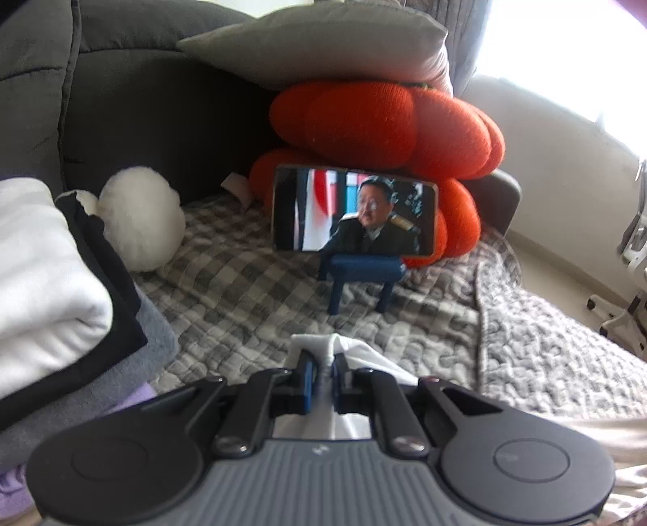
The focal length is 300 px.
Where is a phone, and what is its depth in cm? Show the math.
Pixel: (333, 211)
Opposite edges: (351, 254), (357, 169)
Apparent size = √((357 - 351)² + (254 - 169)²) = 85 px
True size ≈ 7.9 cm
Distance from the camera = focal length · true size / apparent size = 300 · 7.9 / 85 = 27.9 cm
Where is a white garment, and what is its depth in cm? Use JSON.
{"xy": [64, 314], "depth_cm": 9.0}
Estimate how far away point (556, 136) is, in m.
1.33
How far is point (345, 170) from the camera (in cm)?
25.9
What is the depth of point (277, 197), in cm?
24.8
